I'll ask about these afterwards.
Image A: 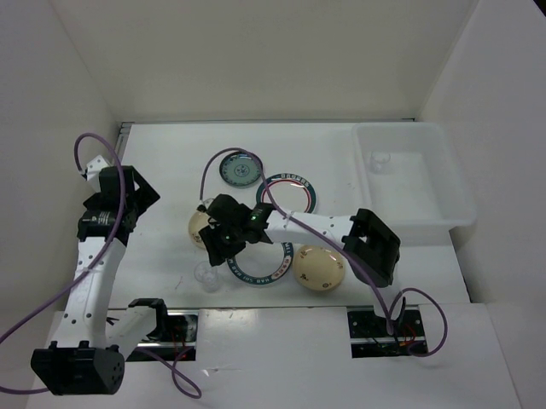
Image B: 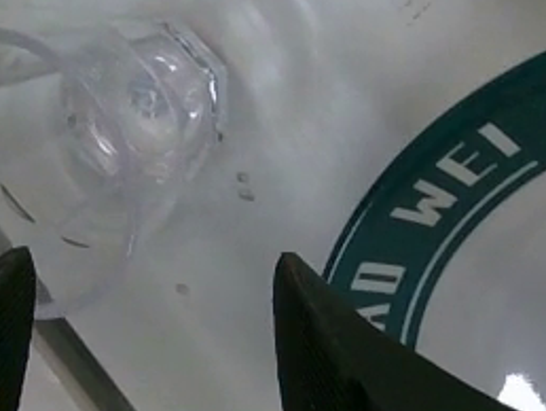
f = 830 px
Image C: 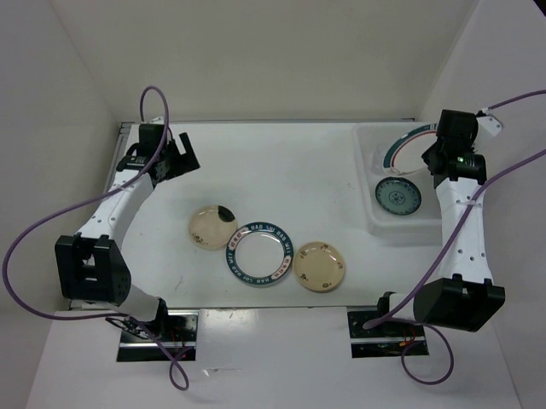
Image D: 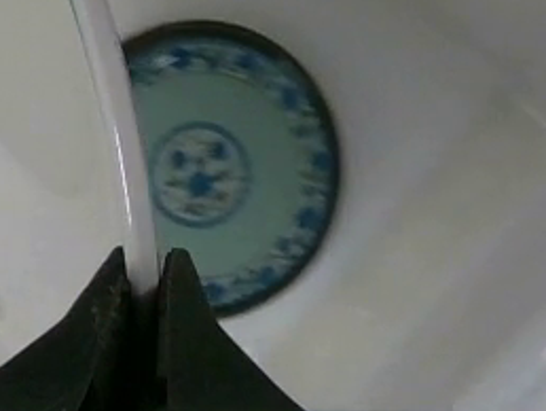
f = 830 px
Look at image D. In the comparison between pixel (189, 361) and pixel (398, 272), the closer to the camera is pixel (189, 361).
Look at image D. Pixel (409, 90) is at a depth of 0.418 meters.
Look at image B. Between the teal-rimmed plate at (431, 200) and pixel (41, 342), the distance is 0.143 meters.
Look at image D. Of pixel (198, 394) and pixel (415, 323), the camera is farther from pixel (415, 323).
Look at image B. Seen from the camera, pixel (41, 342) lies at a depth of 0.271 meters.
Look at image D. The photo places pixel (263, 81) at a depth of 0.424 meters.
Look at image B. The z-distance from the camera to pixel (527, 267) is 0.205 meters.
